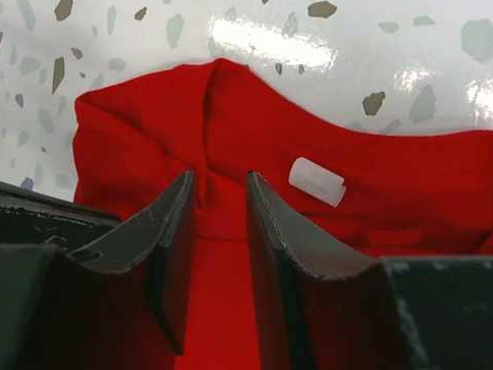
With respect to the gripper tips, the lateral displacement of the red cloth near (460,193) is 10 centimeters to the right.
